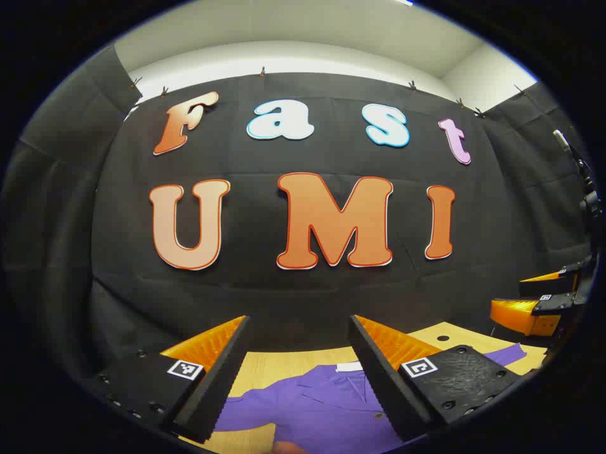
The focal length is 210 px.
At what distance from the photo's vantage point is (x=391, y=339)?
3.87 inches

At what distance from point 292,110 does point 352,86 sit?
0.362 m

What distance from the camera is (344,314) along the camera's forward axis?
0.637 m

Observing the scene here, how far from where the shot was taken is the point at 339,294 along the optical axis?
2.080 feet

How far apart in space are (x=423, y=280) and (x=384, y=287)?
0.177 meters

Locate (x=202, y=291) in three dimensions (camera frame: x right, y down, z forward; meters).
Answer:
(-0.345, 0.250, 0.605)

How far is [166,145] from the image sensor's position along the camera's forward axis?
0.640 m

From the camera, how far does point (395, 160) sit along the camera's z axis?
681 millimetres

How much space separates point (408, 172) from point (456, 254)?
1.466 ft

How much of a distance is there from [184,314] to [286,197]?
614 mm

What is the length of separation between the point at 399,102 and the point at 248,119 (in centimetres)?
71.7

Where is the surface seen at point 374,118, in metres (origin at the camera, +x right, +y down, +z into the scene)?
(0.303, -0.521, 0.698)

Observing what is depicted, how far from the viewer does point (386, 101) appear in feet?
2.353

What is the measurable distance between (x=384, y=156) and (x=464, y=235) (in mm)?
535

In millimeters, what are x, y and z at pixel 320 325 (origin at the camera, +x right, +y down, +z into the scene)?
(63, 394, 632)

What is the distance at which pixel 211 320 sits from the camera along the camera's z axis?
0.601 m

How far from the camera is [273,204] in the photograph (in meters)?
0.628

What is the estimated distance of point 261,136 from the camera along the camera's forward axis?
0.662m
